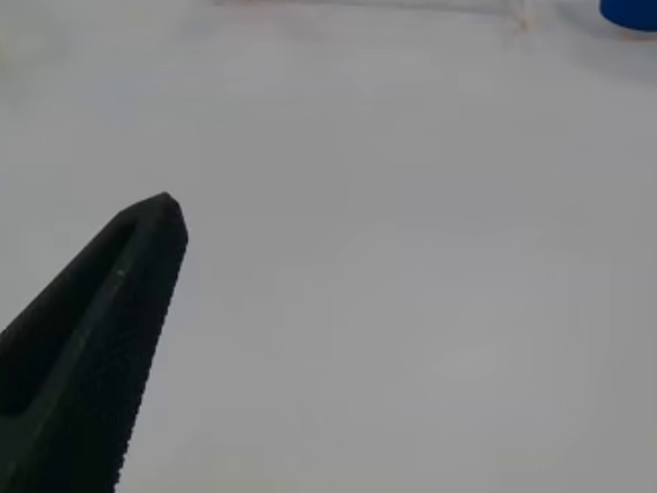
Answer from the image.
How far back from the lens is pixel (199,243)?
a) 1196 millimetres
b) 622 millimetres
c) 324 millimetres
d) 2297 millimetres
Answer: c
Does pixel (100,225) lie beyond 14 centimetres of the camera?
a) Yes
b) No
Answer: a
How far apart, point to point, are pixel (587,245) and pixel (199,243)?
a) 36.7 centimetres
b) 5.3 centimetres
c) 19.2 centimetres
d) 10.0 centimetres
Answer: c
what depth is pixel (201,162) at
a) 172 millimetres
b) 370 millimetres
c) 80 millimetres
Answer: b
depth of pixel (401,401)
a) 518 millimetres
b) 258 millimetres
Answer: b
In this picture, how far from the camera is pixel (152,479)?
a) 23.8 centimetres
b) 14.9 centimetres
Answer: a
